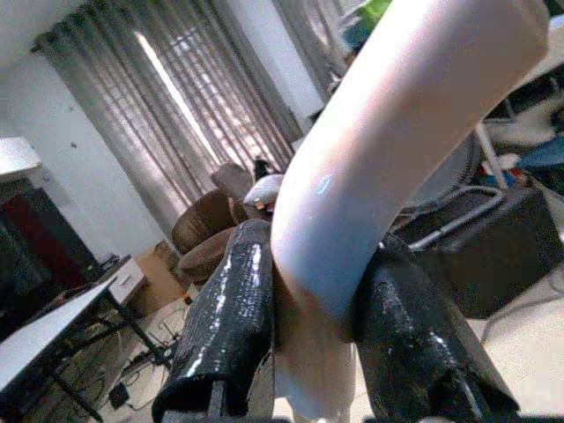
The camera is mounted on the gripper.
Quick check: how far is point (345, 359) from the broom at (388, 142)?
My estimate is 48 mm.

Determine the distance from point (390, 216) to point (364, 239).
7 mm or so.

camera to point (365, 159) distance pls
I'd estimate 64 mm.

I'd like the distance from the camera to the broom at (388, 142).
The broom at (388, 142) sits about 63 mm away.

Say the depth of point (364, 239).
I'd say 67 mm.

